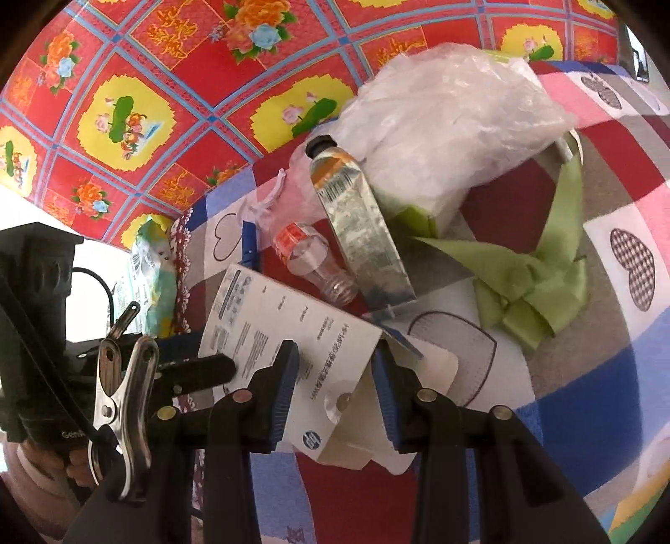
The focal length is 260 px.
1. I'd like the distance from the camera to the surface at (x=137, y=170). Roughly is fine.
Looks like 22 cm.
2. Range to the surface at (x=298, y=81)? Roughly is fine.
Depth: 19 cm.
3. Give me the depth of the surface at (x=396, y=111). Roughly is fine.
Roughly 12 cm.
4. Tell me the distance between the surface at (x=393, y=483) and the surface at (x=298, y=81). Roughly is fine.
Around 32 cm, point to point.
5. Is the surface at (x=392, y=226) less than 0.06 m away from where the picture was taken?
Nope.
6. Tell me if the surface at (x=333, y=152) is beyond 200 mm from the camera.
Nope.
